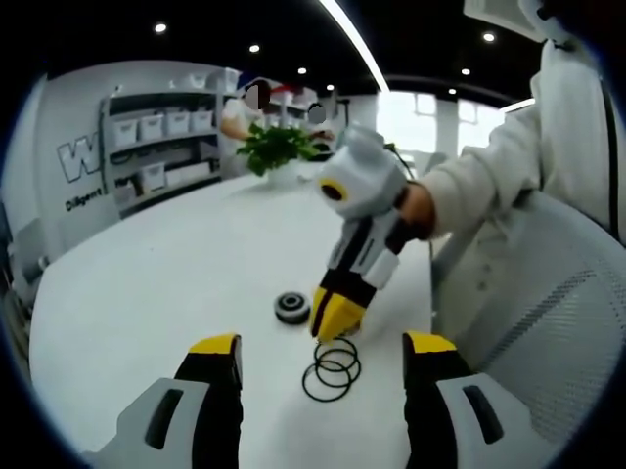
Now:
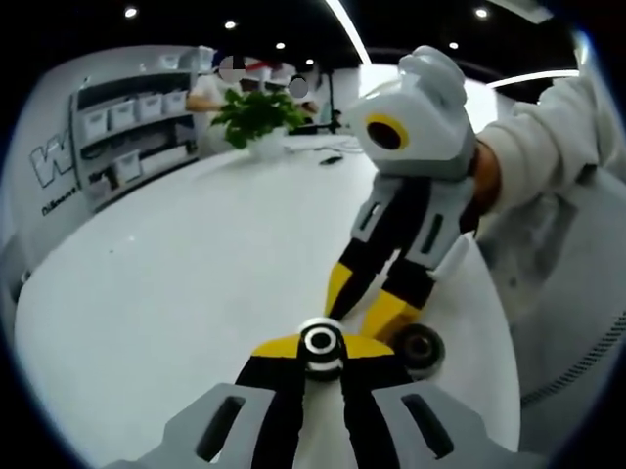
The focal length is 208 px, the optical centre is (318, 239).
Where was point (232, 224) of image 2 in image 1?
[250, 237]
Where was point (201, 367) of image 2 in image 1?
[221, 314]
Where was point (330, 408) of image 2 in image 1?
[289, 338]
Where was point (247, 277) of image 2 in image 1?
[257, 270]
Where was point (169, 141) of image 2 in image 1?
[194, 156]
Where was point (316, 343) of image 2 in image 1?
[288, 301]
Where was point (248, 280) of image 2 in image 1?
[258, 272]
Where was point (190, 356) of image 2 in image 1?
[215, 308]
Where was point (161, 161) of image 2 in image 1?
[185, 175]
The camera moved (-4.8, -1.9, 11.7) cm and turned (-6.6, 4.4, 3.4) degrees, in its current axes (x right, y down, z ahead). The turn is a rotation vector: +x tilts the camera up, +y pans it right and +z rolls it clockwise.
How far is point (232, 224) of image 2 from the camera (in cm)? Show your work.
In image 1: (250, 237)
Lens distortion: small
Without the rotation = (250, 237) rotated by (6.6, -4.4, -3.4) degrees = (231, 217)
Shift in y = 217 - 224 = -7 px, too small to triangulate
Estimated depth ≈ 30.4 cm
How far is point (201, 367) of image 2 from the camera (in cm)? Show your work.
In image 1: (221, 314)
Lens distortion: too large to triangulate
Estimated depth ≈ 11.5 cm
